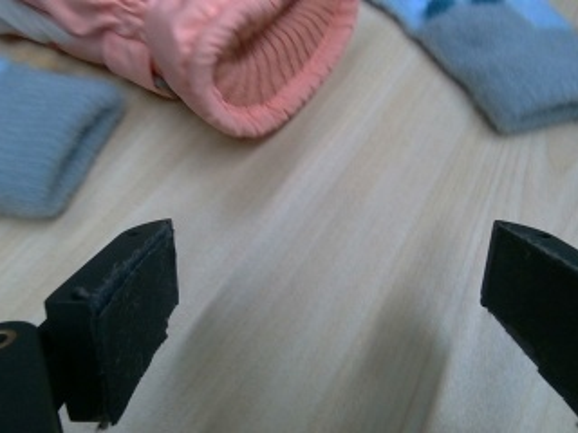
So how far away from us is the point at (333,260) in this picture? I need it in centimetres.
13 centimetres
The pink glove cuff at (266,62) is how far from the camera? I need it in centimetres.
14 centimetres
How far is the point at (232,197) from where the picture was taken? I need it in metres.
0.14 metres
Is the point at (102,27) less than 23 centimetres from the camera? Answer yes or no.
Yes
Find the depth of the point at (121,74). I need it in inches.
6 inches
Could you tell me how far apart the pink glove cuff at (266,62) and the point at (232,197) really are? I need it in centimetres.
5 centimetres
